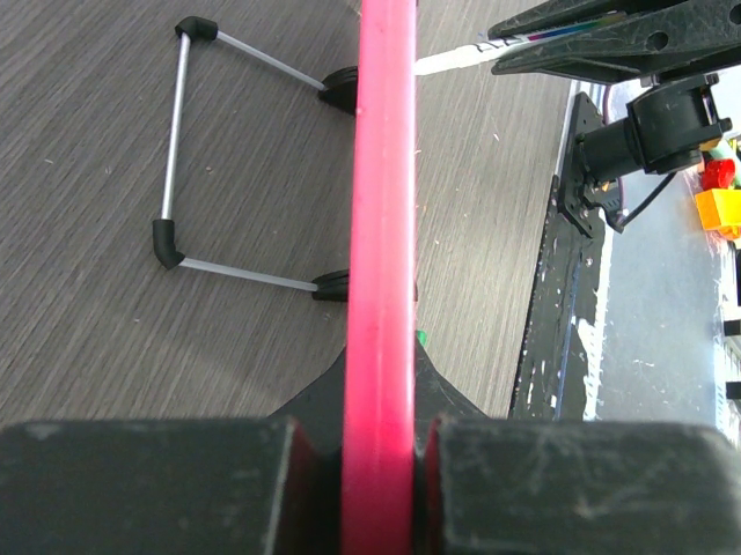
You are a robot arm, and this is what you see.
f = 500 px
distance gripper fingertips→the red-pink bar located at <378, 427> in centimeters? Leave out the unit.

9.2

How far past the fingertips, in the pointing direction, is the marker located at <470, 54> in centimeters? Leave out the unit.

17.1

Relative to my gripper, is the marker located at <470, 54> on the left or the right?

right

